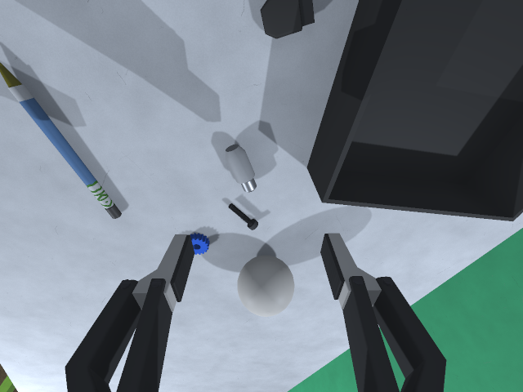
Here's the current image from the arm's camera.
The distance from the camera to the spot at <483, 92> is 18 cm.
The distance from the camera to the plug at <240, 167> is 19 cm.
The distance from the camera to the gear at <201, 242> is 26 cm.
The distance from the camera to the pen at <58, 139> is 18 cm.
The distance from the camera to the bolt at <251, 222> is 24 cm.
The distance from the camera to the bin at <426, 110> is 19 cm.
